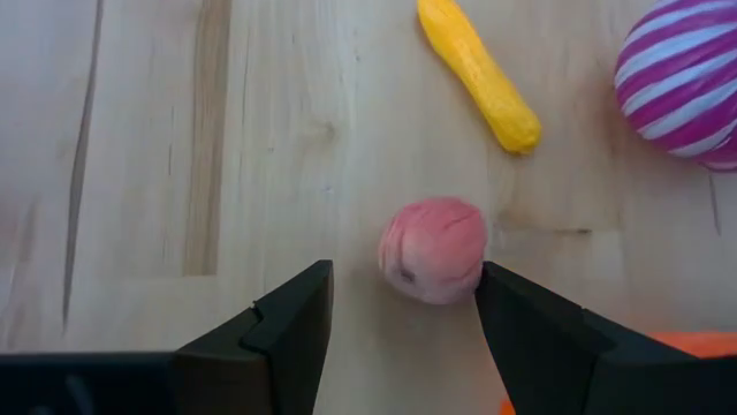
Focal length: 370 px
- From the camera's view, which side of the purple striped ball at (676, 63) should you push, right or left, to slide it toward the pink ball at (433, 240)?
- Right
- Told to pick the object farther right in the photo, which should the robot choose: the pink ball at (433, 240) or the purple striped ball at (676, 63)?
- The purple striped ball
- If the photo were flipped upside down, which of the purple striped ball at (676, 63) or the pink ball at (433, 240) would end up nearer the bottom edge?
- The purple striped ball
